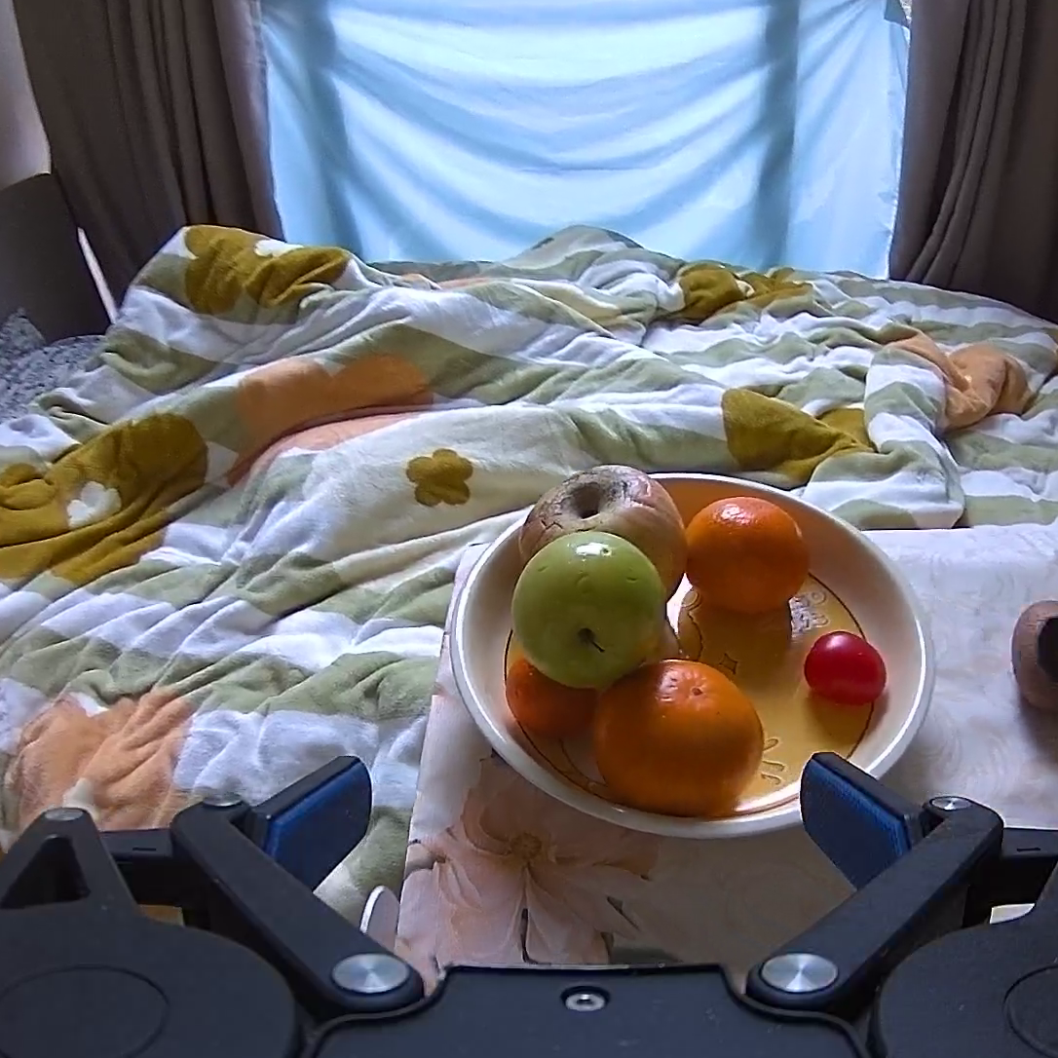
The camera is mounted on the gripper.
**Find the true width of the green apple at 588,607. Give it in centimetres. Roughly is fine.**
5 cm

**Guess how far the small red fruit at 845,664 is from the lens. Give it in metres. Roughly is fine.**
0.27 m

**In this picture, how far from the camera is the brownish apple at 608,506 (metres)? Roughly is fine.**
0.29 m

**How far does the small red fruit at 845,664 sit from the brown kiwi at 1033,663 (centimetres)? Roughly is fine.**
9 cm

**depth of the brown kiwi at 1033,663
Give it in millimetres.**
271 mm

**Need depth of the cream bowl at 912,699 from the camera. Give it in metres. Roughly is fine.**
0.25 m

